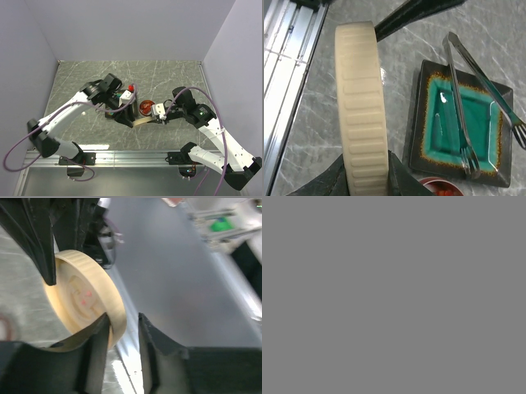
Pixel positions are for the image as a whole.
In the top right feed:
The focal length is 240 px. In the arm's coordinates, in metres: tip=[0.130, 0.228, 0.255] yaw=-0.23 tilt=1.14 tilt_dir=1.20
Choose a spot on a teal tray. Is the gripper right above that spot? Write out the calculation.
Teal tray: at (484, 114)
Spot straight below the gripper: (369, 157)
Offset right in the image ~ 0.295 m
Offset up in the image ~ 0.122 m
Image right, in the arm's axes = (cos(yaw), sin(yaw)) = (cos(-0.23), sin(-0.23)) = (0.974, -0.228)
Image up, in the arm's axes = (-sin(yaw), cos(yaw)) = (0.228, 0.974)
Move = offset right * image right + offset up * image up = 0.295 * (0.974, -0.228) + 0.122 * (0.228, 0.974) = (0.315, 0.052) m
New position = tip + move = (0.130, 0.228) + (0.315, 0.052) = (0.445, 0.280) m
Length of the move = sqrt(0.315**2 + 0.052**2) = 0.319 m
Lined up (within 0.02 m)? 0.319 >= 0.02, so no
